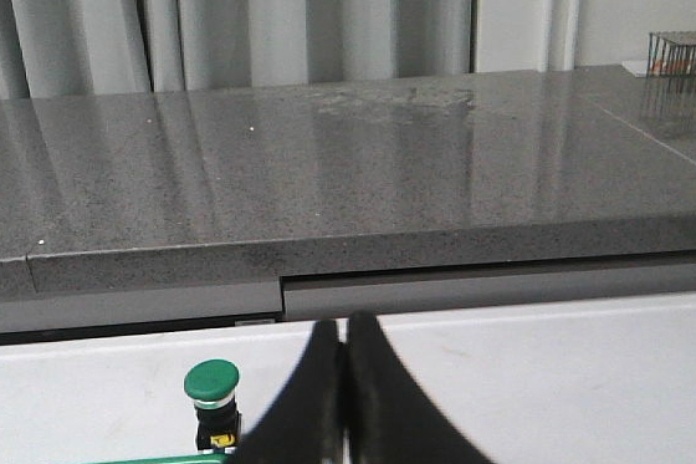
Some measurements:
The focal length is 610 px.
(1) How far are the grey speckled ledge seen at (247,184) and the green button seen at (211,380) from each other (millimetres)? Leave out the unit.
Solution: 300
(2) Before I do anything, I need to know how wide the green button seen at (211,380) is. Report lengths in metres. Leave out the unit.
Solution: 0.037
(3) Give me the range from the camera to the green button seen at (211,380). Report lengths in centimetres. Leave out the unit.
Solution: 42.8
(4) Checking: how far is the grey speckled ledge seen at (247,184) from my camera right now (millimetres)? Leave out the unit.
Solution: 693
